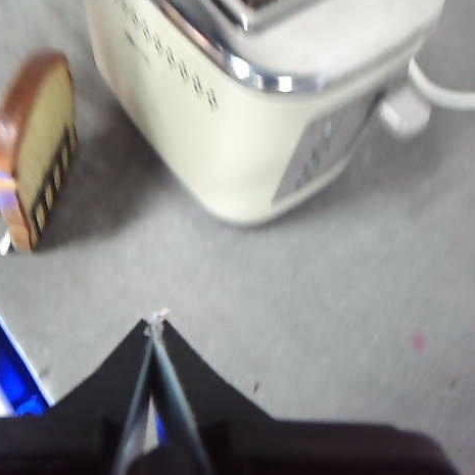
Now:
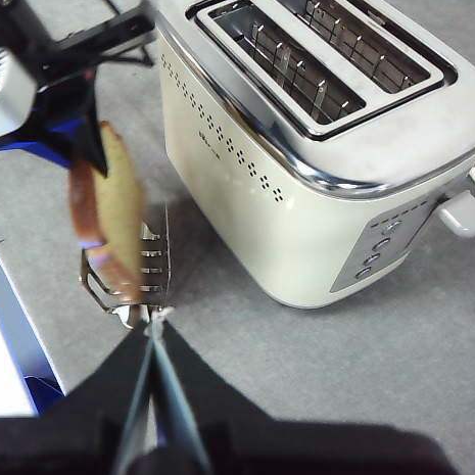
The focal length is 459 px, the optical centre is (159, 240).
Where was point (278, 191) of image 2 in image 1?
[212, 93]
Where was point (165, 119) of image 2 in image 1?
[90, 23]
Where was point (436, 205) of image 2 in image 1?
[376, 103]
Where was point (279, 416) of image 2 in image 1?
[225, 329]
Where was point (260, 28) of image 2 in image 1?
out of view
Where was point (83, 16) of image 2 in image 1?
out of view
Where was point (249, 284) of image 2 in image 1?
[192, 202]
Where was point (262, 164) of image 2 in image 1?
[193, 63]
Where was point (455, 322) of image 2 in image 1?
[393, 225]
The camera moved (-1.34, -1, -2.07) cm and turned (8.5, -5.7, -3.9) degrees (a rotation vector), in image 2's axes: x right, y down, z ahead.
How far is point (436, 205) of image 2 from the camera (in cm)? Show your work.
Same point in image 1: (376, 103)
Lens distortion: small
With the camera's turn undone = (376, 103) rotated by (-8.5, 5.7, 3.9) degrees = (434, 186)
Shift in y = 186 − 205 = -19 px
Pixels from centre = 186 − 240 = -54 px
Depth = (focal length × move down − pixels from centre × move ahead) / shift = (459 × (-1) − (-54) × (-2.07)) / (-19) = (-459 − 111.78) / (-19) = -570.78 / (-19) = 30.0 cm
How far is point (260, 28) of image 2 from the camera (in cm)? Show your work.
Same point in image 1: out of view, so can't triangulate
Depth ≈ 35.0 cm
